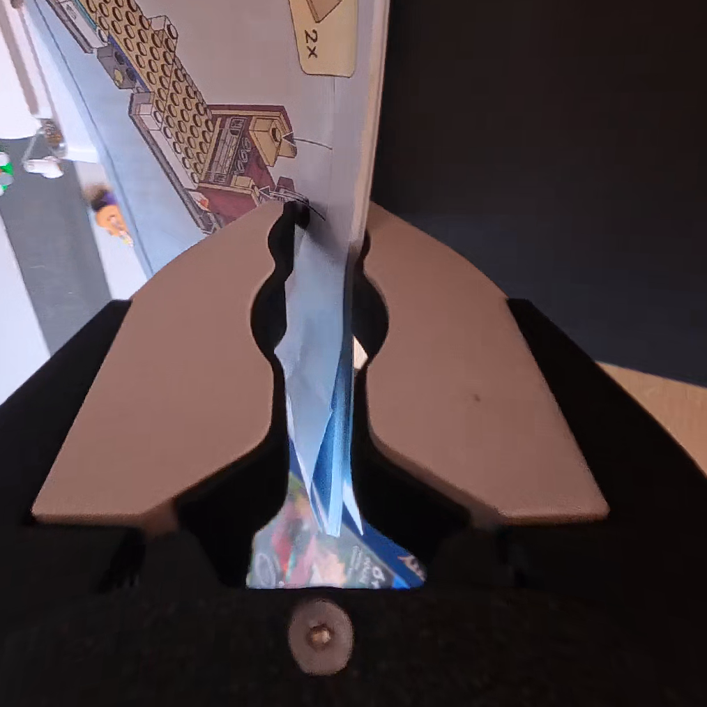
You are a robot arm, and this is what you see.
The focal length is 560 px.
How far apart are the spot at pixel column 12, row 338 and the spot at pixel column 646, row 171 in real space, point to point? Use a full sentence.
distance from the spot at pixel column 12, row 338 to the spot at pixel column 646, row 171 is roughly 0.357 metres
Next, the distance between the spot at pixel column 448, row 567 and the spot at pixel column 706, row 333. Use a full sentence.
The segment joining the spot at pixel column 448, row 567 and the spot at pixel column 706, row 333 has a length of 0.075 metres.
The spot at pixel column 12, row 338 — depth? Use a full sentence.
The estimated depth of the spot at pixel column 12, row 338 from the camera is 0.338 metres.
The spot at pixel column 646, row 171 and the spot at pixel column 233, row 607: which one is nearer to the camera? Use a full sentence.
Looking at the spot at pixel column 646, row 171 and the spot at pixel column 233, row 607, the camera sits closer to the spot at pixel column 233, row 607.
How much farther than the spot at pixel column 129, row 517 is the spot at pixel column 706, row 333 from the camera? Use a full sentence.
The camera's distance to the spot at pixel column 706, row 333 is greater than its distance to the spot at pixel column 129, row 517 by 0.041 metres.
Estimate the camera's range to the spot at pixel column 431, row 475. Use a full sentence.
The spot at pixel column 431, row 475 has a depth from the camera of 0.072 metres.
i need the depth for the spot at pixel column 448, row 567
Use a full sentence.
The estimated depth of the spot at pixel column 448, row 567 from the camera is 0.064 metres.
